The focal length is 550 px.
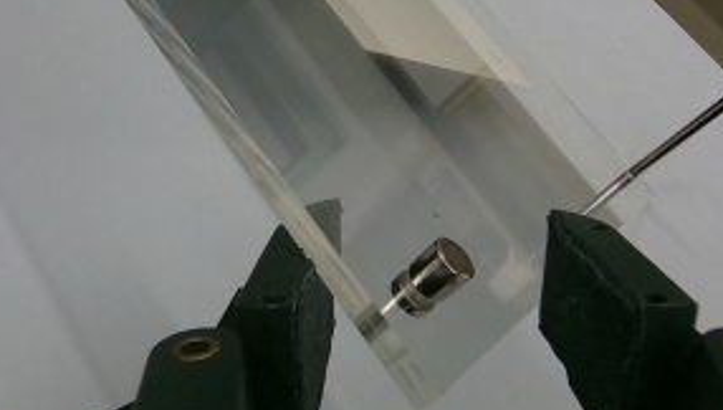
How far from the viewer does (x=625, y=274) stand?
3.01 inches

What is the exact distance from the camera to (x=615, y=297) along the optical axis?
0.074 meters

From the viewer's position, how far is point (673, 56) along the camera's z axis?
0.387m

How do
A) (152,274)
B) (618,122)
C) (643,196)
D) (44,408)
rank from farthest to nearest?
(618,122), (643,196), (152,274), (44,408)

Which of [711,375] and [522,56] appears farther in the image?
[522,56]

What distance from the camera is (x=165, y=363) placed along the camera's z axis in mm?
66

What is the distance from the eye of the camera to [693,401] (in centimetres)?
6.6

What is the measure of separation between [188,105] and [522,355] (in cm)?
14.6

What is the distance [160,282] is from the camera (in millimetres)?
158

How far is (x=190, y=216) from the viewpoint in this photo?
17.2 cm

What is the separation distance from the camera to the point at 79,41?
19.4cm

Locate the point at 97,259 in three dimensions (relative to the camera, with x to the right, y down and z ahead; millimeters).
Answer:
(-73, 15, 156)

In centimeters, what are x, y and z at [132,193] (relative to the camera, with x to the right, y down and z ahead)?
(-6.9, -0.3, 17.0)

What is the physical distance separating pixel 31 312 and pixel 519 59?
0.254 m

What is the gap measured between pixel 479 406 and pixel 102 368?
0.111 meters

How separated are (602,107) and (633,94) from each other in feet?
0.129

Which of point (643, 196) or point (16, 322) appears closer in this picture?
point (16, 322)
